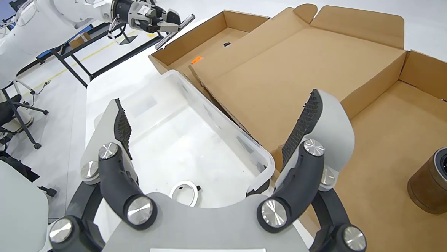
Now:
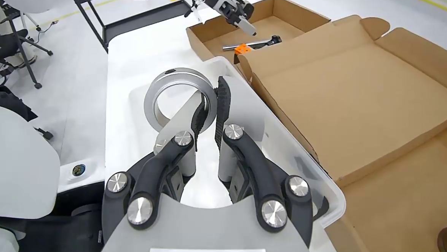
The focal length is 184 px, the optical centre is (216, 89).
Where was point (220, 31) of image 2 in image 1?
[182, 52]
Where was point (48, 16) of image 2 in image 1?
[40, 79]
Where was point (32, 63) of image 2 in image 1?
[29, 125]
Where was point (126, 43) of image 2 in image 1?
[102, 83]
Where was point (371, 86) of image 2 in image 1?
[306, 62]
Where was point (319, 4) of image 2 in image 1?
hidden
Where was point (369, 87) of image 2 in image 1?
[305, 63]
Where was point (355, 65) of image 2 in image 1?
[292, 48]
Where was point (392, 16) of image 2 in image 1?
[355, 2]
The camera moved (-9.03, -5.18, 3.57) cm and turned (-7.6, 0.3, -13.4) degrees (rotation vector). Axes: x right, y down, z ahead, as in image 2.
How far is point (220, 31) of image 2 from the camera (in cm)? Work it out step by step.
Same point in image 1: (182, 52)
Lens distortion: small
With the camera's turn undone = (182, 52) rotated by (7.6, -0.3, 13.4) degrees = (192, 19)
Parallax in x = 192 - 220 = -28 px
Pixels from centre = 192 - 216 = -24 px
Depth = (focal length · move right - pixels from centre · move ahead) / parallax = (184 · (-9.03) - (-24) · 3.57) / (-28) = (-1661.52 - (-85.68)) / (-28) = -1575.84 / (-28) = 56.3 cm
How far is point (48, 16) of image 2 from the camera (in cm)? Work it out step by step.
Same point in image 1: (40, 79)
Lens distortion: too large to triangulate
Depth ≈ 282.1 cm
